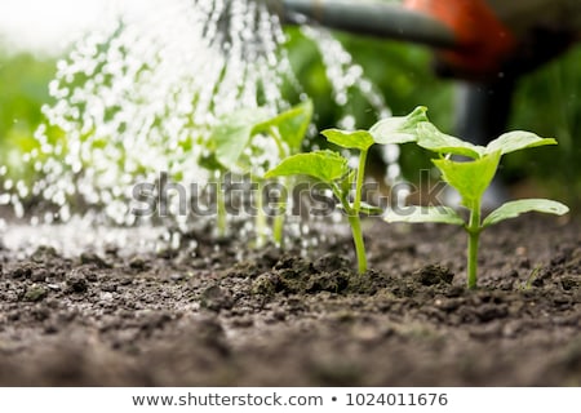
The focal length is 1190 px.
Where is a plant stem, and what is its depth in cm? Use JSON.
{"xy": [473, 245], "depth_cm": 56.3}
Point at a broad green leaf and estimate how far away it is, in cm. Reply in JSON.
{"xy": [524, 208], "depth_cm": 54.7}
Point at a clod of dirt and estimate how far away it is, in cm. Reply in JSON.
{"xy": [434, 275], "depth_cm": 58.1}
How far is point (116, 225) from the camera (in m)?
0.86
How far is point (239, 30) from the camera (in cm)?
80.1
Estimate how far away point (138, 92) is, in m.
0.77
